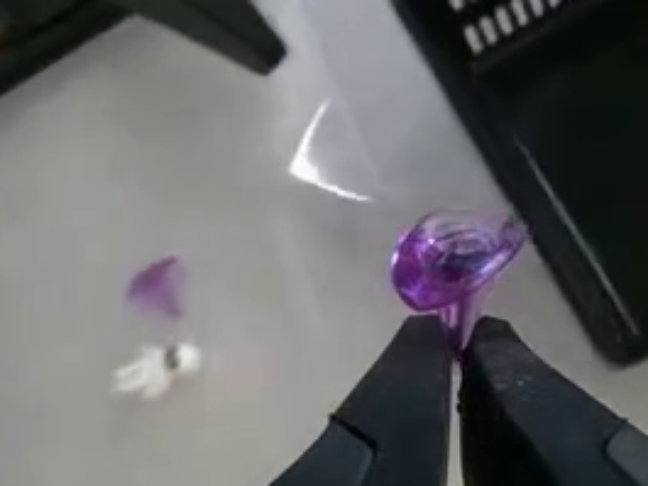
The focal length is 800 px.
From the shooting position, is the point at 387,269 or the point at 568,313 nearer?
the point at 568,313

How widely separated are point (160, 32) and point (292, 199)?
4.87 inches

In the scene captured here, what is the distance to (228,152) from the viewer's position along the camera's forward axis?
353 mm

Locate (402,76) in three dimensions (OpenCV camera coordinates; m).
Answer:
(0.033, -0.069, 0.332)

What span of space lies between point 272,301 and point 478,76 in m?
0.120

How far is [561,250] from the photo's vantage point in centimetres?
24.4

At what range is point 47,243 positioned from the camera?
1.232ft

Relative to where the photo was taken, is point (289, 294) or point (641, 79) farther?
point (289, 294)

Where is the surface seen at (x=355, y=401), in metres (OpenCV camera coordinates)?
(0.003, 0.016, 0.080)

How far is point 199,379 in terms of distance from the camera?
1.053 ft

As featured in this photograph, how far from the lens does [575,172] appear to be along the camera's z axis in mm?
284

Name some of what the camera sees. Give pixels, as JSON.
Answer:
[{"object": "small purple trinket", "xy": [453, 260]}]

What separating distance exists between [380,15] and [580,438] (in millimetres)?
300

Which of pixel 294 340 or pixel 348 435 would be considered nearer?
pixel 348 435

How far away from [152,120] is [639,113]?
0.703ft

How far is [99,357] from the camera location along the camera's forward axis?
1.123 feet

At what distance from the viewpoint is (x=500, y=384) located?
84 mm

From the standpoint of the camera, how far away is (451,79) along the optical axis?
10.37 inches
